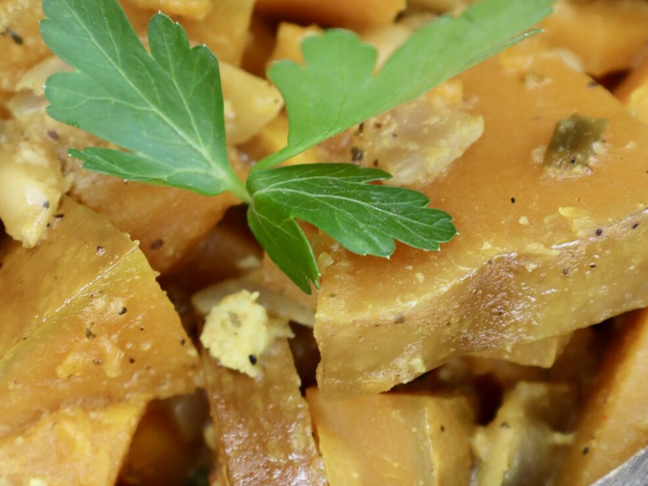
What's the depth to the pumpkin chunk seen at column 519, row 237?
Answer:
The depth is 23.1 centimetres.
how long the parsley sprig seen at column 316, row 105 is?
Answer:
5.4 centimetres or so.
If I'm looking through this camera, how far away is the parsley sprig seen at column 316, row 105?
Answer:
Roughly 23.8 centimetres.
